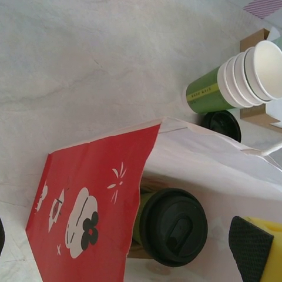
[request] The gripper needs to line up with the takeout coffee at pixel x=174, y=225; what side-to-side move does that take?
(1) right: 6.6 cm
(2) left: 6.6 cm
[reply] (1) right: 6.6 cm
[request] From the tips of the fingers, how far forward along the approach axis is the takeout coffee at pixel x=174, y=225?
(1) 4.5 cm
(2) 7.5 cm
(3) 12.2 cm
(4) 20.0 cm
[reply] (3) 12.2 cm
